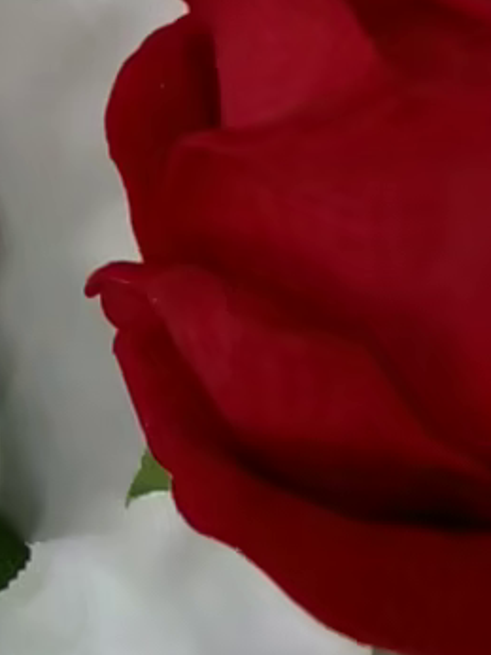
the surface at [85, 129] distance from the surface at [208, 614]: 108 millimetres
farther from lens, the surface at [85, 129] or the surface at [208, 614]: the surface at [208, 614]
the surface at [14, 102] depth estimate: 134 millimetres
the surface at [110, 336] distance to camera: 147 millimetres
